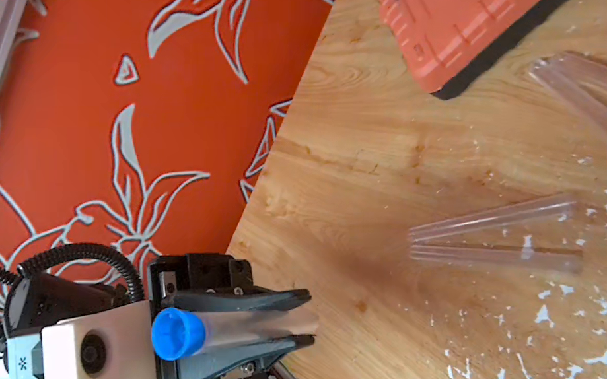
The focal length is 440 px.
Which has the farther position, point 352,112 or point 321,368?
point 352,112

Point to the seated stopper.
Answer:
[178, 335]

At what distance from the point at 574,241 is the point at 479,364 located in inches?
4.45

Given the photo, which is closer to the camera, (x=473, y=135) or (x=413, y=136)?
(x=473, y=135)

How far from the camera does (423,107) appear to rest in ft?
1.77

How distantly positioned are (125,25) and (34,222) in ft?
1.02

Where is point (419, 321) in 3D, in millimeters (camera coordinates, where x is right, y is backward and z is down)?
(109, -427, 120)

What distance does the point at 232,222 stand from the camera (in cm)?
82.4

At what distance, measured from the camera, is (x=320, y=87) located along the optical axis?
736mm

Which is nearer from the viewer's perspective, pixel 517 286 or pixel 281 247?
pixel 517 286

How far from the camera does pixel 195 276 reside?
272 mm

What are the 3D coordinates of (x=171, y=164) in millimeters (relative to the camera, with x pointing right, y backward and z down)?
(-227, -744, -36)

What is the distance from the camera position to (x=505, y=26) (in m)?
0.45

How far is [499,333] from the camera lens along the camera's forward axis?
0.37m

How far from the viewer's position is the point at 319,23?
33.60 inches

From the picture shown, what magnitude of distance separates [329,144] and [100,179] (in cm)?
36.5

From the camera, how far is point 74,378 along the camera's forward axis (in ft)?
0.57

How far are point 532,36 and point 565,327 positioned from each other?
25.9 centimetres
